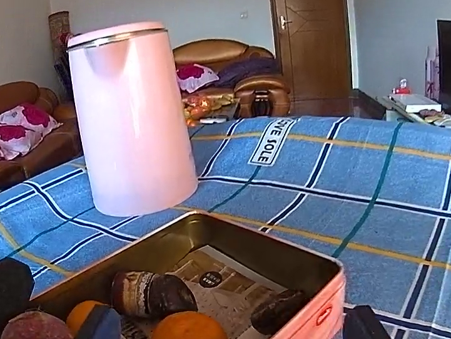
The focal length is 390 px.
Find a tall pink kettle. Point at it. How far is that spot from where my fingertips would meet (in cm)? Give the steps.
Where the fingertips would meet: at (233, 315), depth ≈ 12.9 cm
Tall pink kettle: at (132, 129), depth ≈ 40.5 cm
Ahead = object depth - fingertip depth = 40.5 - 12.9 = 27.6 cm
Right of the fingertips ≈ -10.7 cm
Down from the fingertips ≈ -12.3 cm
Straight-line distance = sqrt(ahead^2 + right^2 + down^2) = sqrt(27.6^2 + (-10.7)^2 + (-12.3)^2) = 32.1 cm
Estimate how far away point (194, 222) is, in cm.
32.8
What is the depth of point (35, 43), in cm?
357.1
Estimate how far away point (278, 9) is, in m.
3.89
